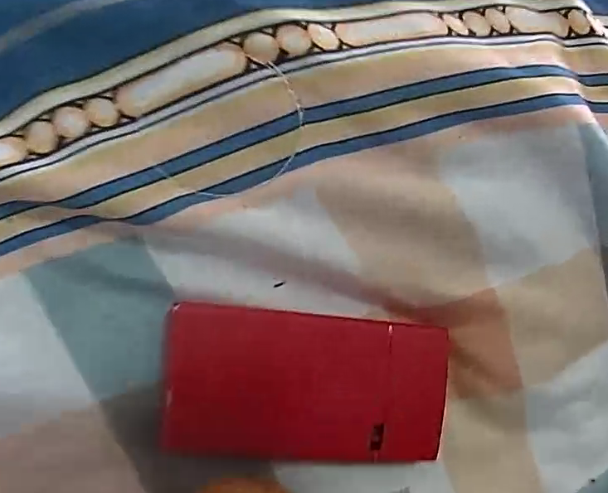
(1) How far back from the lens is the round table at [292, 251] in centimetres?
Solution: Not found.
